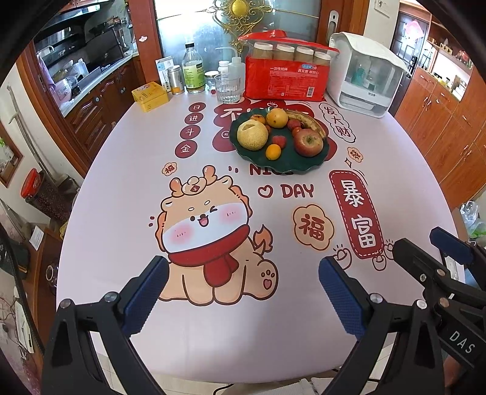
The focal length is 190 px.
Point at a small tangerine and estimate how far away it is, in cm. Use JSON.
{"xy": [272, 152], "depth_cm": 37.6}
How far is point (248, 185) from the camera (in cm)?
36.7
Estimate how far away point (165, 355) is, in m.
0.208
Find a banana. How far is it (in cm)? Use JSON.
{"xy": [307, 121], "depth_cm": 41.8}
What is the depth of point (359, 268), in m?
0.280
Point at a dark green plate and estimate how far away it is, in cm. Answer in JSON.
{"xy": [304, 166], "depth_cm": 38.2}
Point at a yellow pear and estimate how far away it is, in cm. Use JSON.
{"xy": [252, 139], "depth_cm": 36.7}
